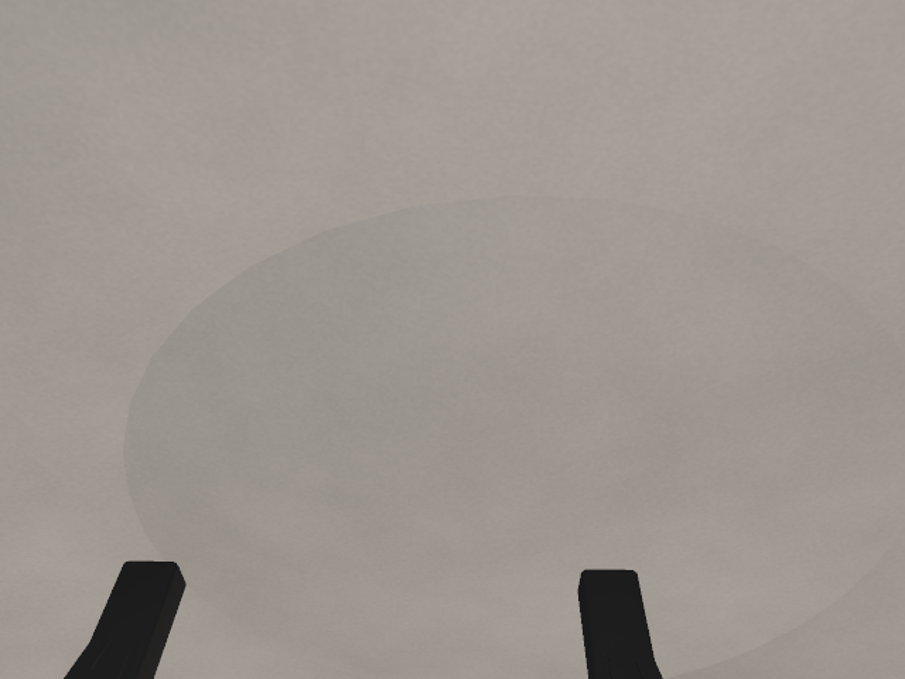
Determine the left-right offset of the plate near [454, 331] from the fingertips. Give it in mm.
13 millimeters to the right
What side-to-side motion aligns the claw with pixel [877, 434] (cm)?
8.3 centimeters to the right
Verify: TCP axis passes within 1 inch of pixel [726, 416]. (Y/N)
N
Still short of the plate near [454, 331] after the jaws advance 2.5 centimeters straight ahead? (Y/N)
N
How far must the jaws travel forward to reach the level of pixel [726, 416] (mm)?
11 millimeters
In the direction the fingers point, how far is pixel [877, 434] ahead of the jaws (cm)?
1.1 centimeters
